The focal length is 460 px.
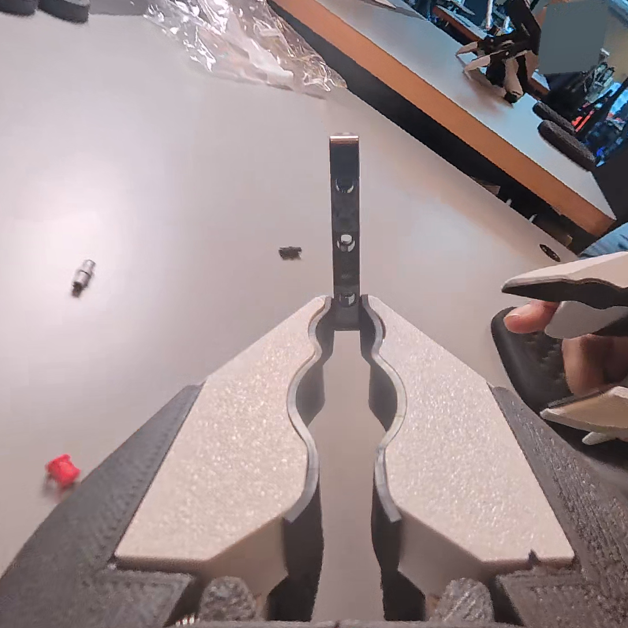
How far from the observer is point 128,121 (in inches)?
13.09

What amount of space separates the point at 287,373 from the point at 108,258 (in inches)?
6.52

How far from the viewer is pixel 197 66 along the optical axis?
18.32 inches

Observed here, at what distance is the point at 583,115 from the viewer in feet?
12.710

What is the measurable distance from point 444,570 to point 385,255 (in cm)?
32.0

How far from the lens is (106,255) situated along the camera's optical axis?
0.766 ft

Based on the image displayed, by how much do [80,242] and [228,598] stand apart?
21.2 cm

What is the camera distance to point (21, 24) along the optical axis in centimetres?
35.9

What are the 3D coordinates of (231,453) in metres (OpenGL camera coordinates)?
(-0.014, -0.024, -0.080)

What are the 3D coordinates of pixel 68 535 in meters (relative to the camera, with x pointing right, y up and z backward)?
(-0.035, -0.032, -0.068)

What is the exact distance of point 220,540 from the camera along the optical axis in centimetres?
6.5

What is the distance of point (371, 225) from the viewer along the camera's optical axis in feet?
1.301

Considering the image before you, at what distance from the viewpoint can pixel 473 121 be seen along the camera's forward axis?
635mm

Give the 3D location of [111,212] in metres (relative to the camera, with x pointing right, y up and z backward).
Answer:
(-0.104, 0.052, -0.257)

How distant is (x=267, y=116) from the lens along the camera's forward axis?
45.6cm
